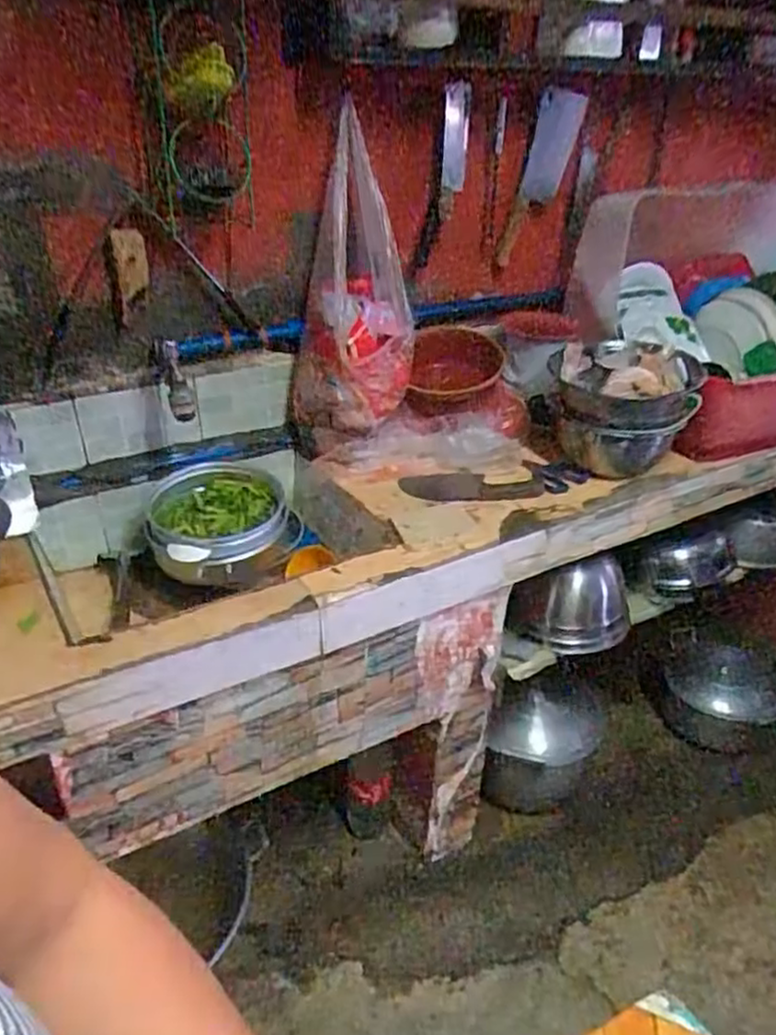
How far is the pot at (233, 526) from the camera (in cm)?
121.8
